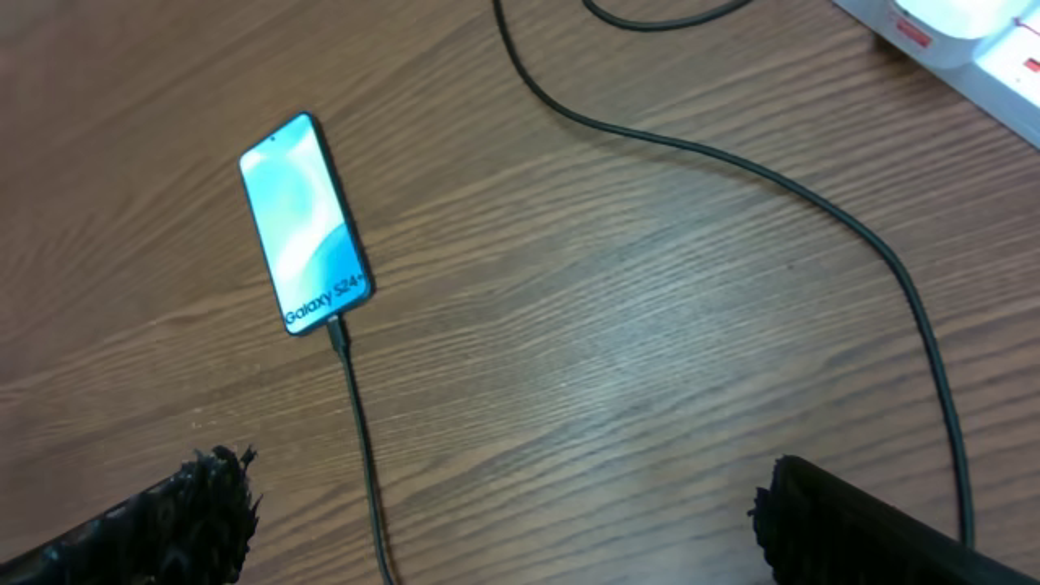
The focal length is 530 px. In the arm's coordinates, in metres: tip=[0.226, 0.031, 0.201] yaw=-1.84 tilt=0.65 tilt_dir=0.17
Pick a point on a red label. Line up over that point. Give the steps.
Red label: at (904, 25)
Where the gripper would land: (634, 409)
Offset right in the picture: about 0.133 m
Offset up in the picture: about 0.182 m
Picture right, in the arm's axes = (cos(yaw), sin(yaw)) = (cos(-1.84), sin(-1.84)) = (-0.266, -0.964)
Picture up, in the arm's axes = (-sin(yaw), cos(yaw)) = (0.964, -0.266)
Move = offset right * picture right + offset up * picture up = 0.133 * (-0.266, -0.964) + 0.182 * (0.964, -0.266) = (0.140, -0.177) m
New position = tip + move = (0.226, 0.031) + (0.140, -0.177) = (0.366, -0.146) m
Length of the move = sqrt(0.140^2 + (-0.177)^2) = 0.226 m
Lined up before the move (within 0.02 m)? 0.226 >= 0.02, so no
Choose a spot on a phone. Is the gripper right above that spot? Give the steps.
Phone: at (294, 194)
Where the gripper would land: (634, 409)
Offset right in the picture: about -0.245 m
Offset up in the picture: about 0.149 m
Picture right, in the arm's axes = (cos(yaw), sin(yaw)) = (cos(-1.84), sin(-1.84)) = (-0.266, -0.964)
Picture up, in the arm's axes = (-sin(yaw), cos(yaw)) = (0.964, -0.266)
Move = offset right * picture right + offset up * picture up = -0.245 * (-0.266, -0.964) + 0.149 * (0.964, -0.266) = (0.209, 0.197) m
New position = tip + move = (0.226, 0.031) + (0.209, 0.197) = (0.435, 0.228) m
Length of the move = sqrt(0.209^2 + 0.197^2) = 0.287 m
Lined up (within 0.02 m)? 0.287 >= 0.02, so no
